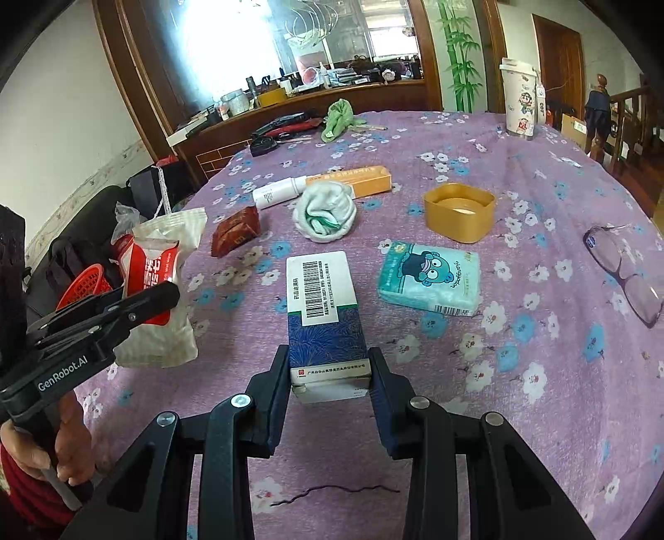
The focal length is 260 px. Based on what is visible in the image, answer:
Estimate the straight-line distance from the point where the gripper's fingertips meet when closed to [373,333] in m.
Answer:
0.058

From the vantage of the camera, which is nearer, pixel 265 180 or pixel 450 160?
pixel 450 160

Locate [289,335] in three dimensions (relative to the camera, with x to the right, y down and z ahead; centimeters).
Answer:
(-1.7, 2.2, 11.4)

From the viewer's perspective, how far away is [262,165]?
1.580ft

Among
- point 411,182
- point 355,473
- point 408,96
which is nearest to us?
point 355,473

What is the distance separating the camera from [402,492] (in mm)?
102

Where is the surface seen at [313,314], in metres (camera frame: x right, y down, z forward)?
(-0.007, 0.013, 0.120)

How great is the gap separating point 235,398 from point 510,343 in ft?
0.560

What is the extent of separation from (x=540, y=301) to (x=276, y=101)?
94.8cm

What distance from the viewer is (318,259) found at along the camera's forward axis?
14.1 cm

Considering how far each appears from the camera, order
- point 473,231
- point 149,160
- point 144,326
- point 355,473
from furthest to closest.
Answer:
point 149,160 → point 473,231 → point 144,326 → point 355,473

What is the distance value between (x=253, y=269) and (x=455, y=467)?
0.246 metres

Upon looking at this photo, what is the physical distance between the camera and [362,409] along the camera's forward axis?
0.144m

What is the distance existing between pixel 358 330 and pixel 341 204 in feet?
0.488

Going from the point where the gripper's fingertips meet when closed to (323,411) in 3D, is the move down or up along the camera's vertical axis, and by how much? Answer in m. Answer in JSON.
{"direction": "down", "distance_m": 0.043}

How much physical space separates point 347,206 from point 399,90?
2.299 feet

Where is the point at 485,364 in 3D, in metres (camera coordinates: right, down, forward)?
(0.104, 0.051, 0.138)

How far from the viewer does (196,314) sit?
0.770 ft

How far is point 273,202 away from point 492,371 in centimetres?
31.6

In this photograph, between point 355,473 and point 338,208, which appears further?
point 338,208

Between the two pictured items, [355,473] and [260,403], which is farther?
[355,473]

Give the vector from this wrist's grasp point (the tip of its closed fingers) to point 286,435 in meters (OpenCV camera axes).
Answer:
(-0.027, 0.059, 0.013)

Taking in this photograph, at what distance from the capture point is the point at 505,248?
193mm

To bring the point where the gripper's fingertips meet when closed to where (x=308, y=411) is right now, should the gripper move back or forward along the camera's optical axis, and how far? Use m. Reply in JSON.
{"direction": "forward", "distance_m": 0.022}

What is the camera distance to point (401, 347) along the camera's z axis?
6.47 inches

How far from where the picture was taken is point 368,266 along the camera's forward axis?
221 millimetres

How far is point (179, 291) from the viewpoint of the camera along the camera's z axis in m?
0.148
